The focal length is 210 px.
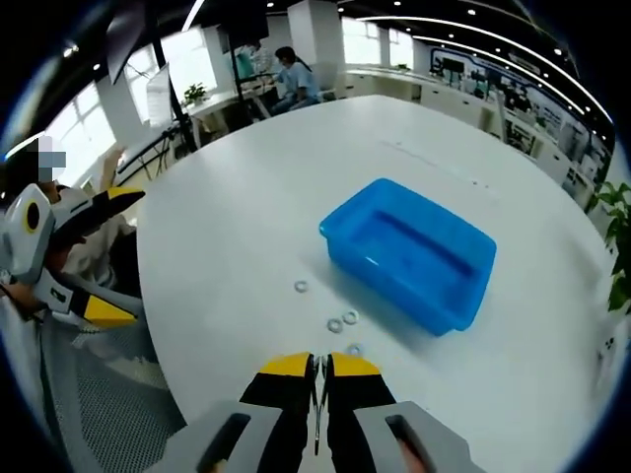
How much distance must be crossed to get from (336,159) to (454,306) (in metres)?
0.333

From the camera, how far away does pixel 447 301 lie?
0.193 m

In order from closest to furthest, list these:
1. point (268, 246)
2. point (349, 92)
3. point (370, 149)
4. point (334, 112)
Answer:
1. point (268, 246)
2. point (370, 149)
3. point (334, 112)
4. point (349, 92)

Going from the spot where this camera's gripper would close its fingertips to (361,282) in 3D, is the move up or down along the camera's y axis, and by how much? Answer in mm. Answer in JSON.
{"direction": "up", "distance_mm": 29}

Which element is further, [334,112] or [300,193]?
[334,112]

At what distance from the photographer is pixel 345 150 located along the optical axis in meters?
0.406

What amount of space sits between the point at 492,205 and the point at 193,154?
80.2 centimetres

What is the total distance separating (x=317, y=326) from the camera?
19.5 cm

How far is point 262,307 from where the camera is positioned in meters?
0.211

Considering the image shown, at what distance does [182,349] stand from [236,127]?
2.679 m

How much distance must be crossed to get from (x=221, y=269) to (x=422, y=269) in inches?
9.73

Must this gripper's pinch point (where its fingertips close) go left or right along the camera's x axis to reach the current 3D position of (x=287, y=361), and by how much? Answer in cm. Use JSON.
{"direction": "left", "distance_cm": 1.9}

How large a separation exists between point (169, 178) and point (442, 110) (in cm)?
271.6

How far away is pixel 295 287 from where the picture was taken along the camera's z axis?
223mm

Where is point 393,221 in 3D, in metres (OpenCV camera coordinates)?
(0.100, -0.041, 0.263)

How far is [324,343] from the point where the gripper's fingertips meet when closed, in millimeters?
64

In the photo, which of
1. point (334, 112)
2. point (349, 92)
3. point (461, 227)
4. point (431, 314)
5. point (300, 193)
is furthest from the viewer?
point (349, 92)

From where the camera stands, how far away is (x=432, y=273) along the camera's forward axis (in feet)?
0.709

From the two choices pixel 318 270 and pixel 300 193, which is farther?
pixel 300 193

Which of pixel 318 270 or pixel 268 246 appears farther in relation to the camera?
pixel 268 246

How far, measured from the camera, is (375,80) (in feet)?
7.076

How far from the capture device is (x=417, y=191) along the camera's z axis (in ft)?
1.011

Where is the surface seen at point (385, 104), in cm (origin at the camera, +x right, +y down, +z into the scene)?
(27.8, -61.7, 68.1)

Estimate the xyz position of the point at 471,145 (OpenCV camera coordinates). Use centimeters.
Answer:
(46.9, -32.7, 44.6)

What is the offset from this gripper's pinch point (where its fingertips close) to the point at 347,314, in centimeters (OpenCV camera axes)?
(2.5, 0.1, 7.4)

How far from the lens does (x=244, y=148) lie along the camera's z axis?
475 mm

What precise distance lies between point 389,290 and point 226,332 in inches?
6.81
